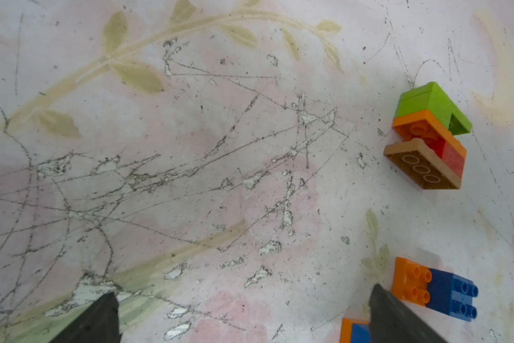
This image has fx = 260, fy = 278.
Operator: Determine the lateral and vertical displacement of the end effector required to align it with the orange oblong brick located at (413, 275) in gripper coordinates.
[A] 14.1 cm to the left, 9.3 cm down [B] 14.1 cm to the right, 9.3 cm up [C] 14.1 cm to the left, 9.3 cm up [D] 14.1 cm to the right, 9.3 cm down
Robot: [D]
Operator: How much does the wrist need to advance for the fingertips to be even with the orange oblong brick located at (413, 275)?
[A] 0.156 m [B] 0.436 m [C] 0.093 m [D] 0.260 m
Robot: [C]
